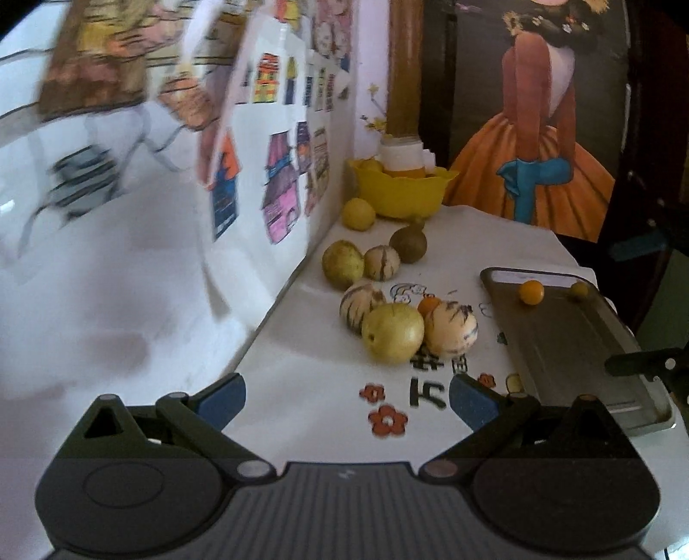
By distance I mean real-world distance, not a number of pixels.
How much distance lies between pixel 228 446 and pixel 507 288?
427 mm

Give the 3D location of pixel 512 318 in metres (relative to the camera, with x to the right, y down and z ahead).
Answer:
(0.201, 0.025, 0.352)

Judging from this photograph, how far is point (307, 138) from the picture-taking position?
34.8 cm

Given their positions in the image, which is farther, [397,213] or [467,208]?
[467,208]

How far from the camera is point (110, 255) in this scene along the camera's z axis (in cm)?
12.5

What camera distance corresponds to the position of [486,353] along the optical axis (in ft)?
0.991

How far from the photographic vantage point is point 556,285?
0.415 m

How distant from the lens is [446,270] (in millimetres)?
449

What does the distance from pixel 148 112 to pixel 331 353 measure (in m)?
0.245

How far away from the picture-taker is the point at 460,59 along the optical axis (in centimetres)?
67.0

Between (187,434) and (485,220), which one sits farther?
(485,220)

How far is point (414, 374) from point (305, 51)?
363mm

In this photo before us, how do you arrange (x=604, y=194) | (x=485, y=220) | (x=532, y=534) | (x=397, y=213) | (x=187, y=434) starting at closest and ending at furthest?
1. (x=532, y=534)
2. (x=187, y=434)
3. (x=397, y=213)
4. (x=485, y=220)
5. (x=604, y=194)

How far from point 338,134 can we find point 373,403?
17.71 inches

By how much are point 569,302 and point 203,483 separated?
48.2 cm

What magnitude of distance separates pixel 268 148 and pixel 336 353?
0.199 m

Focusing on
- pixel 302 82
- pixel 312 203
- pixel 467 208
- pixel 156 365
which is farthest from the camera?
pixel 467 208

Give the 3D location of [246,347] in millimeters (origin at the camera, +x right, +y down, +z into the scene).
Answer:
(-96, 47, 295)

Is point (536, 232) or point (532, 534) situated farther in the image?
point (536, 232)

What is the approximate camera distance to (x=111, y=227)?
12.3 cm

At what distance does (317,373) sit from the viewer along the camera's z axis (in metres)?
0.272

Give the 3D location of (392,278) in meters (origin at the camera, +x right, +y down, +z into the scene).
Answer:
(0.060, -0.027, 0.423)

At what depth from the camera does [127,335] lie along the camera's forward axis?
144 mm
